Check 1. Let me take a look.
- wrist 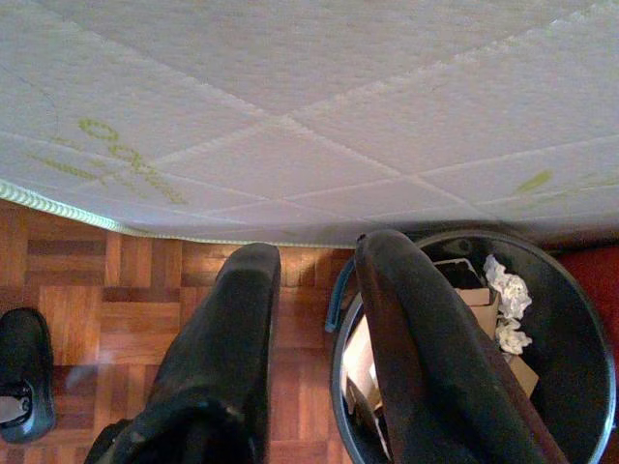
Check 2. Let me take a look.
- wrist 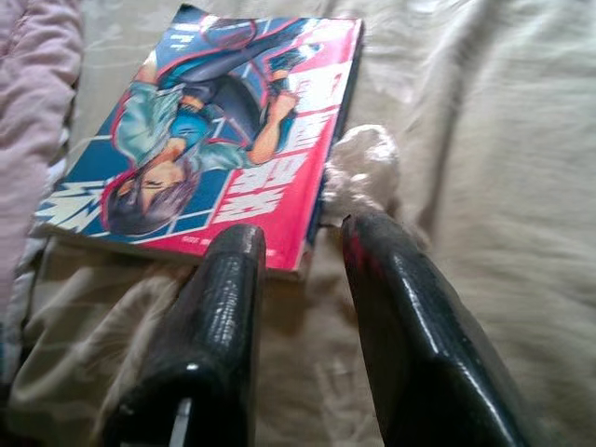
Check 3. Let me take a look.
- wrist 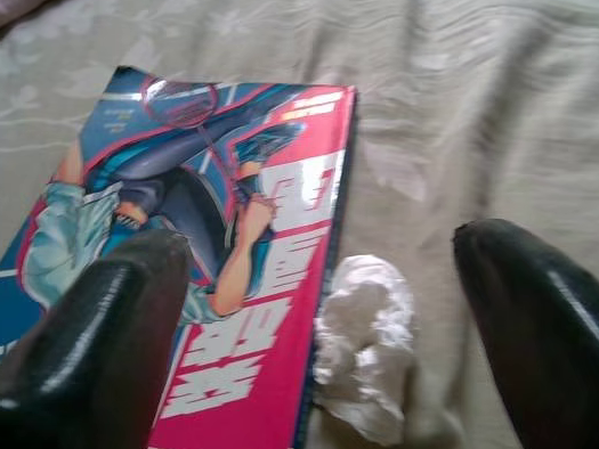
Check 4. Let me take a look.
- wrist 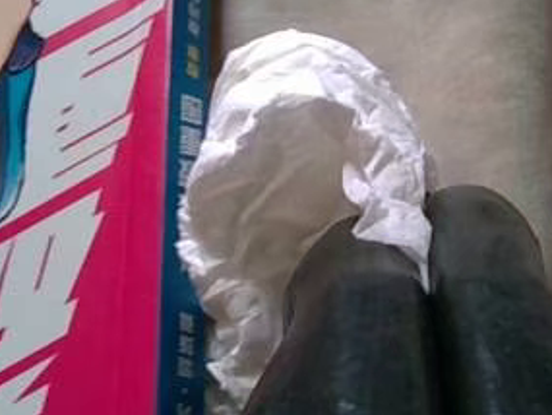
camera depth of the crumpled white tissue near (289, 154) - 4.2in
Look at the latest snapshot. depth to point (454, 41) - 4.7in
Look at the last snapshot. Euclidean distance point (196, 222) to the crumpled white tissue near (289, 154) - 0.6in
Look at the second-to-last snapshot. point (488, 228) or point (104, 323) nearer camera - point (104, 323)
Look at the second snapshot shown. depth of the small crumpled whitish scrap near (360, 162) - 6.8in
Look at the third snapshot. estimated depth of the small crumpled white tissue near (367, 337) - 6.1in
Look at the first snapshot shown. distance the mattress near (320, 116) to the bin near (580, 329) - 16.6in
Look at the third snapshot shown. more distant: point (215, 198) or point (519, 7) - point (519, 7)
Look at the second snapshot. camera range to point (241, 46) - 10.0in
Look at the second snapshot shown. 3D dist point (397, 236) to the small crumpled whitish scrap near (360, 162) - 3.8in
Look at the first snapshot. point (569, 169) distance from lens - 9.5in
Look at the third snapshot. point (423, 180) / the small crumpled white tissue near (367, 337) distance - 3.6in
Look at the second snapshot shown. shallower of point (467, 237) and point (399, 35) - point (467, 237)
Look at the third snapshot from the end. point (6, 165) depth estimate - 7.9in
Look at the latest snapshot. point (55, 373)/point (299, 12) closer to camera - point (55, 373)
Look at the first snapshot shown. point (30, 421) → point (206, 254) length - 13.8in
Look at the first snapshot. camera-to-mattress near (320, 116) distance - 6.6in
